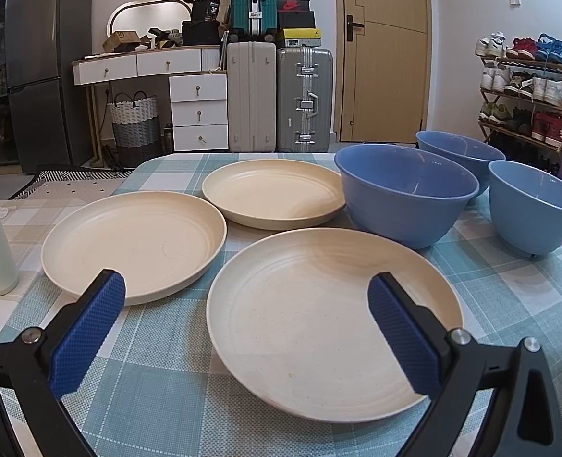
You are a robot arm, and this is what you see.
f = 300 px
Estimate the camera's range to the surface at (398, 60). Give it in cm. 242.7cm
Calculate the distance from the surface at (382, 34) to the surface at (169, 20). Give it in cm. 199.0cm
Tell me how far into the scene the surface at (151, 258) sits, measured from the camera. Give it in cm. 31.7cm
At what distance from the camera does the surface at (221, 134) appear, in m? 2.017m
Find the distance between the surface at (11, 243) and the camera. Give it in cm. 43.0cm
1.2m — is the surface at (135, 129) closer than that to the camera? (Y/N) N
